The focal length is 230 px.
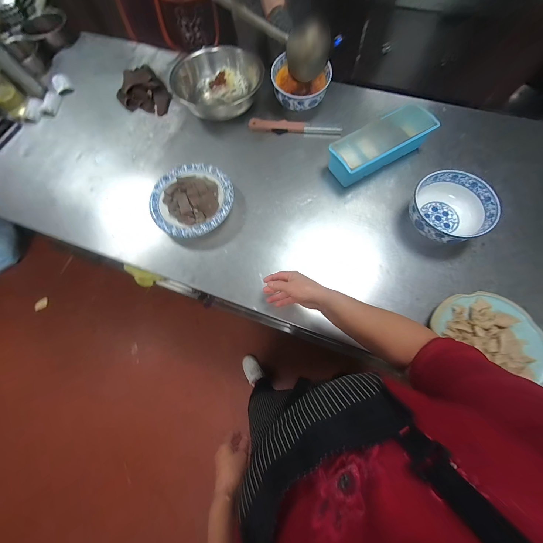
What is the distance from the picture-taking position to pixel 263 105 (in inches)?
29.88

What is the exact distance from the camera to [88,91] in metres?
0.772

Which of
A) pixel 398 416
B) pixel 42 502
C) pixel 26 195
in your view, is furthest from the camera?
pixel 42 502

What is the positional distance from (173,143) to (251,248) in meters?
0.438

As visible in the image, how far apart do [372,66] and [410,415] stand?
1592 millimetres

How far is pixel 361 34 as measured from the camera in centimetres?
111.3

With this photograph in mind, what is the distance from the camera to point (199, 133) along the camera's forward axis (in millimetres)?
719

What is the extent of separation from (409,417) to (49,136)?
1.134m

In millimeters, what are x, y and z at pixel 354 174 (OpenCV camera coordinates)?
(201, -234, 553)

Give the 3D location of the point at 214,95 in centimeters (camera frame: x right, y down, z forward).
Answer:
(-18.8, -57.4, 74.6)

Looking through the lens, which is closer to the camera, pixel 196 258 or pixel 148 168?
pixel 196 258

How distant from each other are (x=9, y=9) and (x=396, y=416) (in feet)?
5.327

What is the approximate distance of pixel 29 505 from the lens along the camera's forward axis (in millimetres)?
990

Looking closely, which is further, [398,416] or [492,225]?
[492,225]

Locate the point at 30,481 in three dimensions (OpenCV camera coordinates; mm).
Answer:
(-1074, 934, 1017)

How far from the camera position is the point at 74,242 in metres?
0.594

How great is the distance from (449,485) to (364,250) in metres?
0.454

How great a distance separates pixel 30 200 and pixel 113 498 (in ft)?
4.177

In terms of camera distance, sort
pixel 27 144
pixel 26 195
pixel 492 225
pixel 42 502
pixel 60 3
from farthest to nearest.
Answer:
pixel 60 3 > pixel 42 502 > pixel 27 144 > pixel 26 195 > pixel 492 225

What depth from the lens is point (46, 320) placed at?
1375 mm

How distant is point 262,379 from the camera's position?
3.519 ft

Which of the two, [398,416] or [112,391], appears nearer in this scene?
[398,416]

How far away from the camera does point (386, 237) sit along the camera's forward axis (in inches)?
22.39
